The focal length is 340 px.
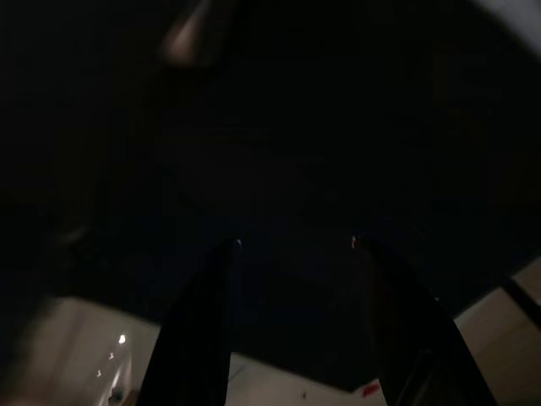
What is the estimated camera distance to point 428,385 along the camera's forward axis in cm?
7.2
